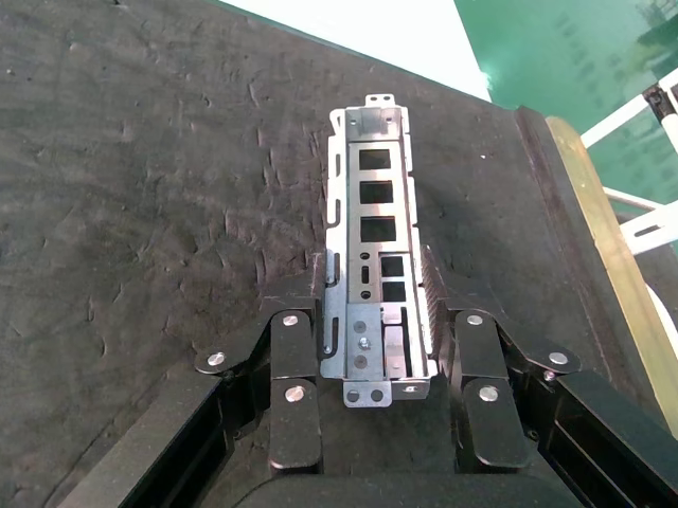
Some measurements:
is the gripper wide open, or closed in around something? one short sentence it's closed in around a long slotted part.
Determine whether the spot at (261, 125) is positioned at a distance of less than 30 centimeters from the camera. Yes.
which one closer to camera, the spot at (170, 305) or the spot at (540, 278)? The spot at (170, 305).
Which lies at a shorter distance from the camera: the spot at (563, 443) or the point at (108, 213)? The spot at (563, 443).
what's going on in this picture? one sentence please a black two-fingered gripper is around a long, silvery metal bracket with square cutouts, over a dark, scuffed surface with a green floor visible in the corner.
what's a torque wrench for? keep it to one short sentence it tightens a bolt or nut to a specific torque.
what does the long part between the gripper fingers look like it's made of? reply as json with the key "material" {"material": "metal"}
